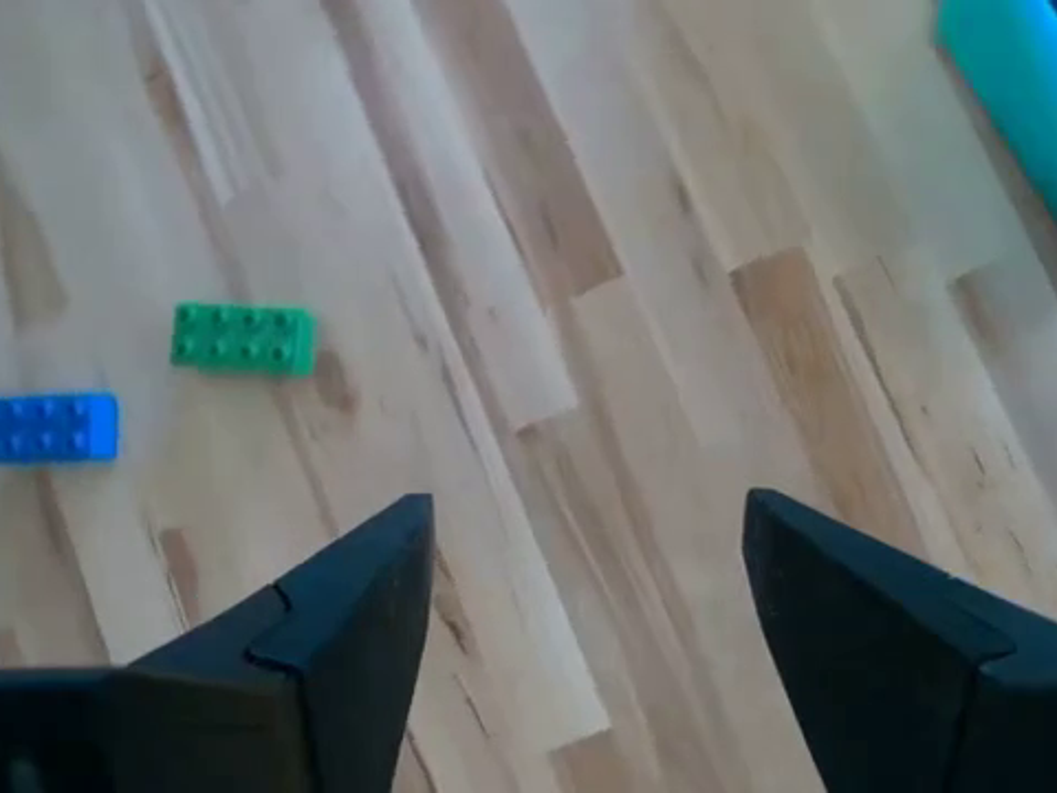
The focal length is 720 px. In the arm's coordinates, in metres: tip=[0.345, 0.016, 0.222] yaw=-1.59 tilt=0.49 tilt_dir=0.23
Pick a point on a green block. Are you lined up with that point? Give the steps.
Green block: at (243, 338)
Spot straight below the gripper: (616, 491)
Gap right in the picture: about -0.176 m
Gap up in the picture: about 0.073 m
Picture right, in the arm's axes = (cos(yaw), sin(yaw)) = (cos(-1.59), sin(-1.59)) = (-0.019, -1.000)
Picture up, in the arm's axes = (-sin(yaw), cos(yaw)) = (1.000, -0.019)
Move = gap right * picture right + gap up * picture up = -0.176 * (-0.019, -1.000) + 0.073 * (1.000, -0.019) = (0.076, 0.175) m
Goal = tip + move = (0.345, 0.016) + (0.076, 0.175) = (0.421, 0.191) m
Distance to move = sqrt(0.076^2 + 0.175^2) = 0.191 m
Lined up (within 0.02 m)? 0.191 >= 0.02, so no
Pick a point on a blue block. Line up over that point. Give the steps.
Blue block: at (42, 430)
Spot straight below the gripper: (616, 491)
Gap right in the picture: about -0.275 m
Gap up in the picture: about 0.029 m
Picture right, in the arm's axes = (cos(yaw), sin(yaw)) = (cos(-1.59), sin(-1.59)) = (-0.019, -1.000)
Picture up, in the arm's axes = (-sin(yaw), cos(yaw)) = (1.000, -0.019)
Move = gap right * picture right + gap up * picture up = -0.275 * (-0.019, -1.000) + 0.029 * (1.000, -0.019) = (0.034, 0.274) m
Goal = tip + move = (0.345, 0.016) + (0.034, 0.274) = (0.379, 0.290) m
Distance to move = sqrt(0.034^2 + 0.274^2) = 0.276 m
Lined up already (within 0.02 m)? 0.276 >= 0.02, so no
